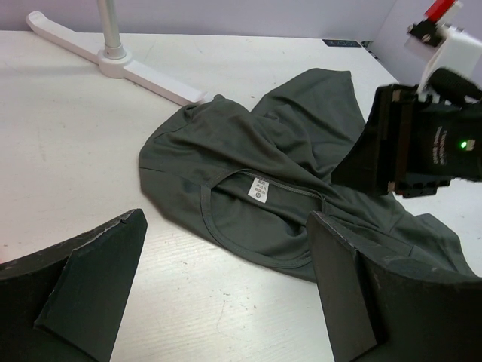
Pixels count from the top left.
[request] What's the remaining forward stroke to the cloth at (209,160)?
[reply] Roughly 20.0 cm.
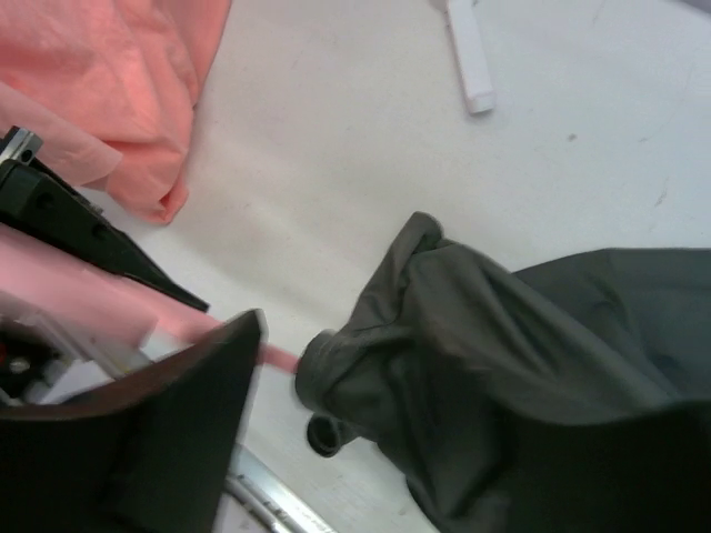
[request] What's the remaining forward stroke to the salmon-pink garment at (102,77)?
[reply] Roughly 32.3 cm.
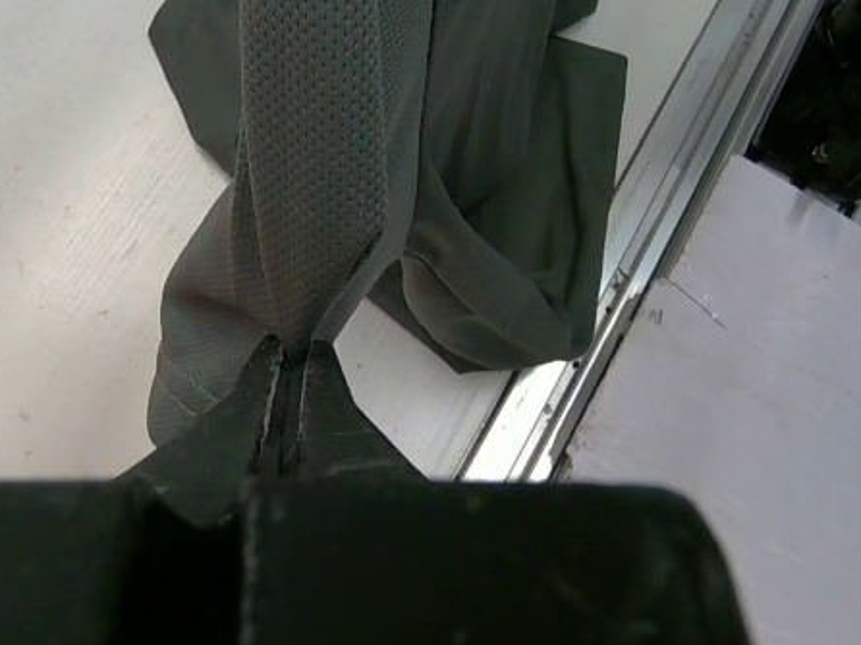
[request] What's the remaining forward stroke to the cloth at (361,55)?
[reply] Roughly 1.3 cm.
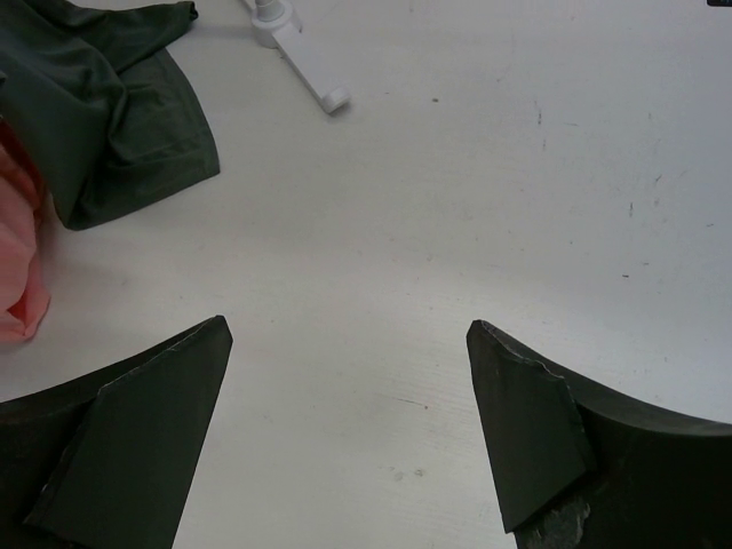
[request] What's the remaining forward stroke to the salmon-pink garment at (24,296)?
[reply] Roughly 17.3 cm.
